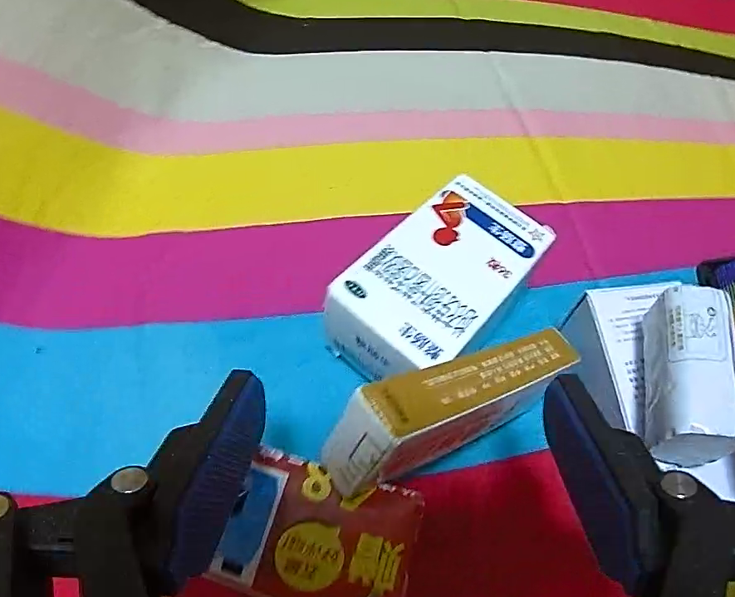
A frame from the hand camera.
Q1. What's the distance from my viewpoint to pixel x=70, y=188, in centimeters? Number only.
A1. 18.9

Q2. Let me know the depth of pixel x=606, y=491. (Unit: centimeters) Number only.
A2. 7.8

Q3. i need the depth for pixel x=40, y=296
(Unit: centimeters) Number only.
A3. 17.3

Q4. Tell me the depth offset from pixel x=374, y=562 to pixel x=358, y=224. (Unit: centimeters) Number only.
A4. 9.2

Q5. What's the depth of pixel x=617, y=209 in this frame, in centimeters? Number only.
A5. 22.1

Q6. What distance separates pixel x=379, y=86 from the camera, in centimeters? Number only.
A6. 25.5

